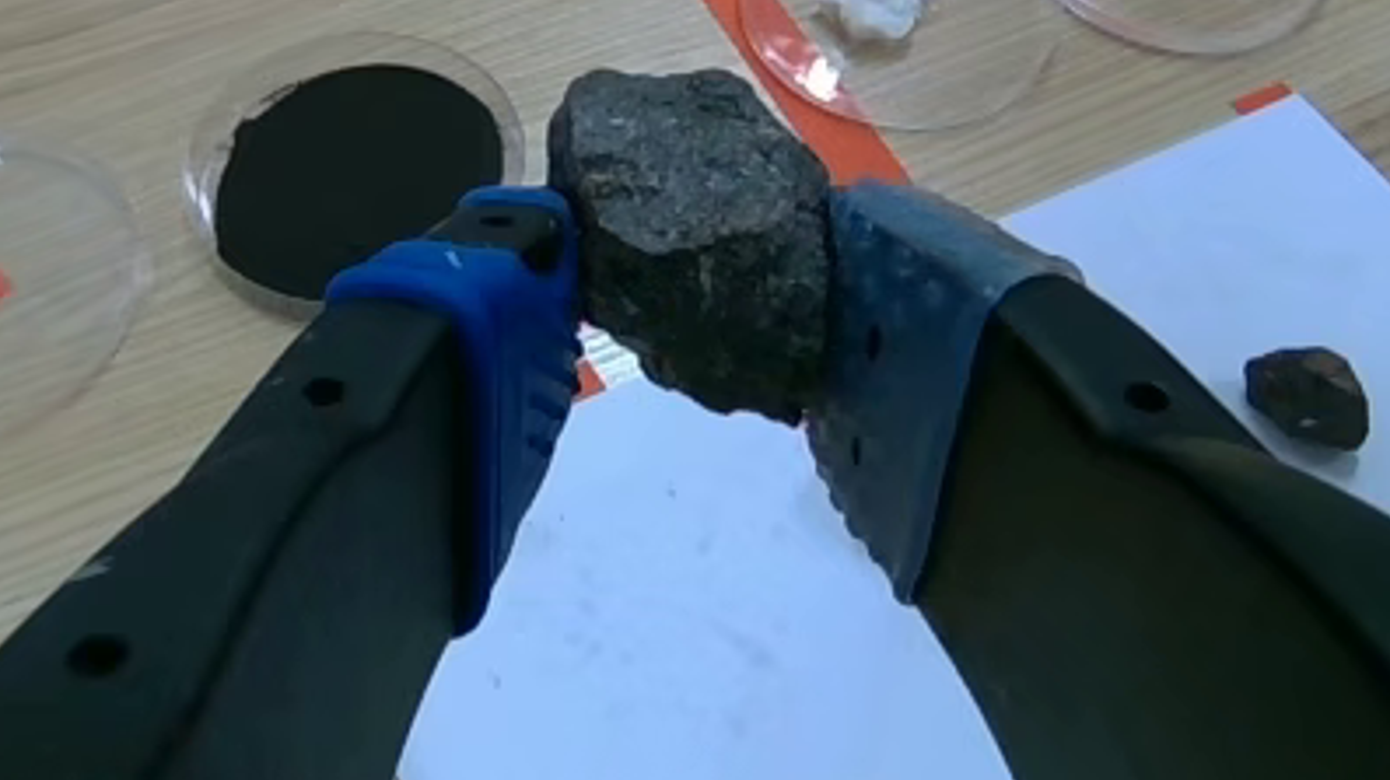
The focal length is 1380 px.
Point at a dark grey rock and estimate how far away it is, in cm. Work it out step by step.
Location: (698, 204)
Edge pixels: (582, 246), (828, 246)
Size in pixels = 828 − 582 = 246 px
Real size ≈ 2.3 cm
Depth = focal length × real size / size in pixels = 1380 × 2.3 / 246 = 12.9 cm
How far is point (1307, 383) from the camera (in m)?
0.311
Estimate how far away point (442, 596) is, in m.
0.119
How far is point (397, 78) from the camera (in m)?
0.374
